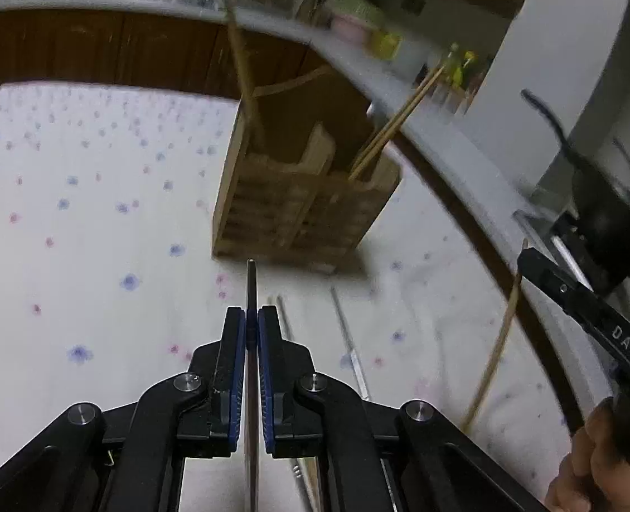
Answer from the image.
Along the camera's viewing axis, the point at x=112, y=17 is 32.1 in out.
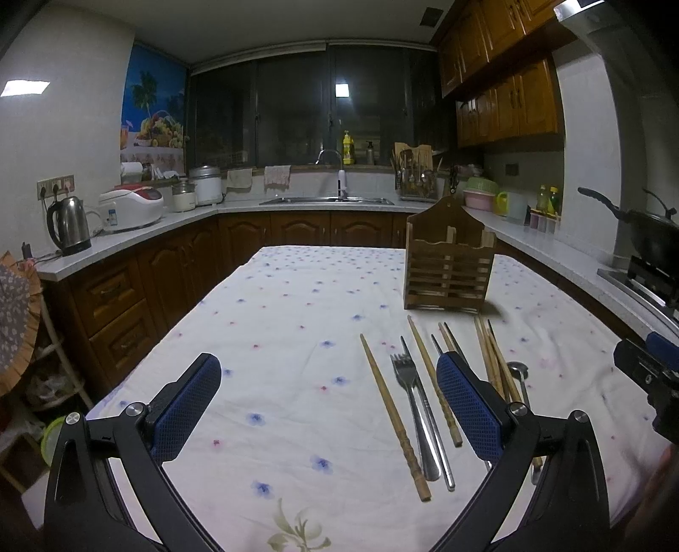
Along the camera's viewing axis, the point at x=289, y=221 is 58.0 in out.
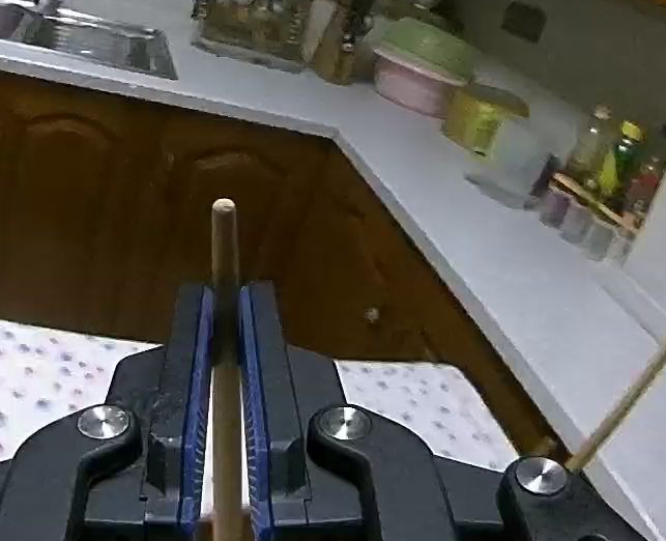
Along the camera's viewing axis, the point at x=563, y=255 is 43.1 in out.
